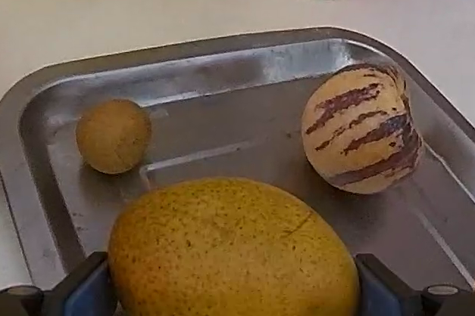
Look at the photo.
Turned upside down by a half turn, would the image show the small brown fruit seen at 114,135 in its right half?
yes
In a photo editor, should I drag the mango right or left to bring it horizontally closer to the small brown fruit seen at 114,135?
left
Imagine walking toward the camera from a point far beyond both objects along its line of sight. Which would you reach second, the mango or the small brown fruit seen at 114,135?
the mango
First claim: the mango is nearer the camera than the small brown fruit seen at 114,135. Second claim: the small brown fruit seen at 114,135 is nearer the camera than the mango. Which is false, the first claim or the second claim?
the second claim
